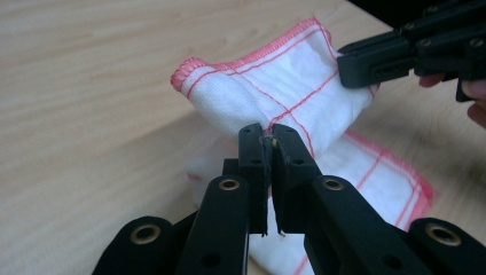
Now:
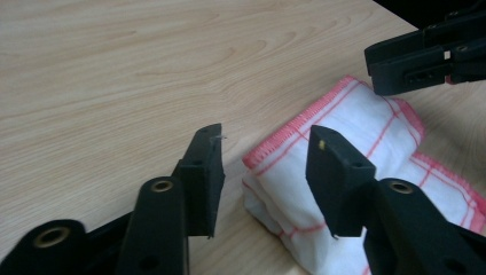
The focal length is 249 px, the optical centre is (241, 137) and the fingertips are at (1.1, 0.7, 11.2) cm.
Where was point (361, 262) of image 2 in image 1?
[301, 251]
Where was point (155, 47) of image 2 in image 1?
[111, 49]
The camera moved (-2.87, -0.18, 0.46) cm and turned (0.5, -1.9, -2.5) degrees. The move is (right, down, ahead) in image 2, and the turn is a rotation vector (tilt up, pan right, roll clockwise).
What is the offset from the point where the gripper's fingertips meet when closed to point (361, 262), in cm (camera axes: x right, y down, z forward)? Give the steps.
Match in image 1: (301, 251)
Lens distortion: small
With the camera's turn undone = (301, 251) rotated by (-0.5, 1.9, 2.5) degrees = (305, 257)
Shift in x = 305 - 361 = -56 px
Pixels from centre = 305 - 241 = 64 px
Depth = (focal length * move right - pixels from centre * move ahead) / shift = (249 * (-2.87) - 64 * 0.46) / (-56) = (-714.63 - 29.44) / (-56) = -744.07 / (-56) = 13.3 cm
Right of the camera ~ 6.5 cm
Down from the camera ~ 6.8 cm
From the fingertips = (right, down, depth) - fingertips = (6.5, 6.8, 13.3) - (1.1, 0.7, 11.2) = (5.4, 6.1, 2.1) cm
Would closing now pinch that exact spot? no
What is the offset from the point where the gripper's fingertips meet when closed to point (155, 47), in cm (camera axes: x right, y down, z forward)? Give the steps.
Match in image 1: (111, 49)
Lens distortion: small
With the camera's turn undone = (111, 49) rotated by (-0.5, 1.9, 2.5) degrees = (126, 48)
Shift in x = 126 - 155 = -29 px
Pixels from centre = 126 - 241 = -115 px
Depth = (focal length * move right - pixels from centre * move ahead) / shift = (249 * (-2.87) - (-115) * 0.46) / (-29) = (-714.63 - (-52.9)) / (-29) = -661.73 / (-29) = 22.8 cm
Right of the camera = (x - centre x) * depth / focal length = (155 - 241) * 22.8 / 249 = -7.9 cm
Down from the camera = (y - centre y) * depth / focal length = (47 - 137) * 22.8 / 249 = -8.2 cm
From the fingertips = (right, down, depth) - fingertips = (-7.9, -8.2, 22.8) - (1.1, 0.7, 11.2) = (-9.0, -8.9, 11.6) cm
Would closing now pinch that exact spot? no
